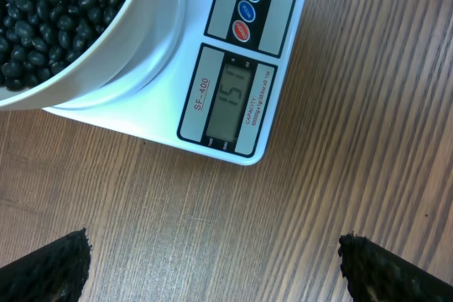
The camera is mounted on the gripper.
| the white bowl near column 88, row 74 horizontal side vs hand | left |
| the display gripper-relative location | right by 0.006 m, up by 0.021 m, forward by 0.114 m |
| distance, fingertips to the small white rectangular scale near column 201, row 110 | 0.112 m |
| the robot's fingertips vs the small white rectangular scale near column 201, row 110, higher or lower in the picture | lower |
